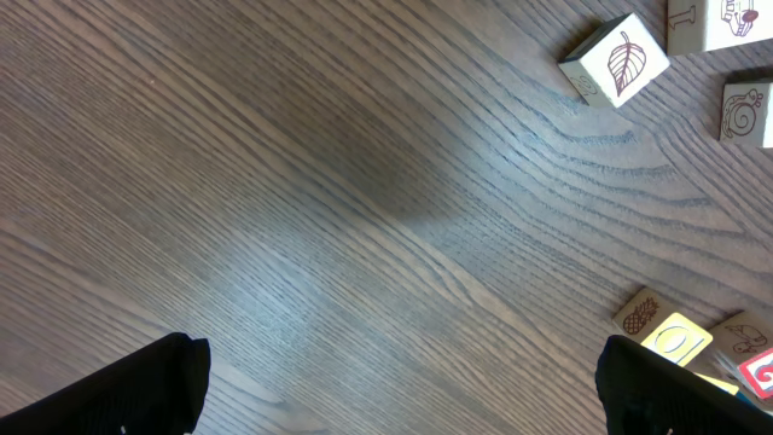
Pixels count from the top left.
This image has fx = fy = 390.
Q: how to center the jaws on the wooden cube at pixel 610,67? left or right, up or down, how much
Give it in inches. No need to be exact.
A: right: 4 inches, up: 2 inches
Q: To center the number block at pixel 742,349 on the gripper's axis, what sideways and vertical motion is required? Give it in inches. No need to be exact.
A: right: 8 inches, down: 4 inches
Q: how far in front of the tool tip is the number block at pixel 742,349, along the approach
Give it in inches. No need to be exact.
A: 4 inches
